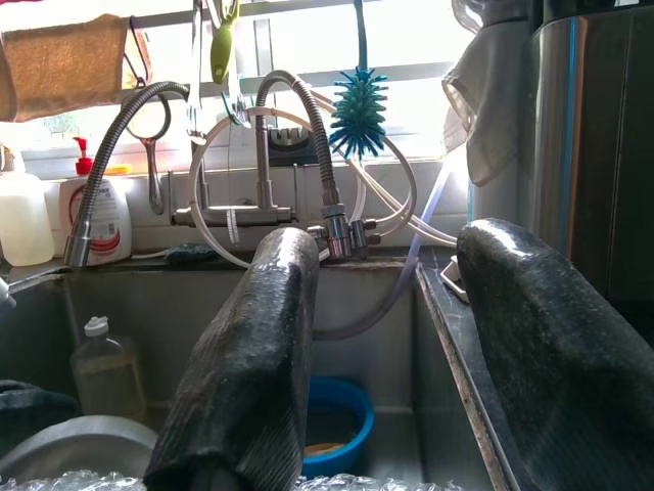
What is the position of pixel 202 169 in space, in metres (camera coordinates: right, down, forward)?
(-0.168, -0.097, 0.577)

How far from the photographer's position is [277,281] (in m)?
0.068

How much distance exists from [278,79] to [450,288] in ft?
1.036

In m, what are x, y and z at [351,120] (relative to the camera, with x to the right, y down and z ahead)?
(0.030, -0.116, 0.399)

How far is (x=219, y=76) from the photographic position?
510 millimetres

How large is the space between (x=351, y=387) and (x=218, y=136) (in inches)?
15.77

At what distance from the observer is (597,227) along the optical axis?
0.315 m

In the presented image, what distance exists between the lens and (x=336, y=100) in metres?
0.417

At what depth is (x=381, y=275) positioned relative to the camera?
0.535 metres

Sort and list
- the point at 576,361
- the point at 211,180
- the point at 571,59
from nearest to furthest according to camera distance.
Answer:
1. the point at 576,361
2. the point at 571,59
3. the point at 211,180

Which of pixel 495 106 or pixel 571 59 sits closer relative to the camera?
pixel 571 59

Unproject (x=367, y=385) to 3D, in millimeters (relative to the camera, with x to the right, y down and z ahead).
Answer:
(65, 207, 562)

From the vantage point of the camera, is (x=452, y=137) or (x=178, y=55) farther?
(x=178, y=55)

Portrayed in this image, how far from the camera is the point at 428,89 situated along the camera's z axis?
58.5 centimetres

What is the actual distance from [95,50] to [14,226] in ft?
0.984

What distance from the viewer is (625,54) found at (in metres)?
0.293

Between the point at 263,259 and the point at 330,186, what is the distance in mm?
316

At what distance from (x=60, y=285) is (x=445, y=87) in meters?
0.595

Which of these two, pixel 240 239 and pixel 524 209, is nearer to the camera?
pixel 524 209

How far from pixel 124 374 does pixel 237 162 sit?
345 millimetres

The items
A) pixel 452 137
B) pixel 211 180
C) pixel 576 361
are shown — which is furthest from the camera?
pixel 211 180

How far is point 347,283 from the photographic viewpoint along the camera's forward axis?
545mm

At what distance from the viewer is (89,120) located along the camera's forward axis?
2.261 feet
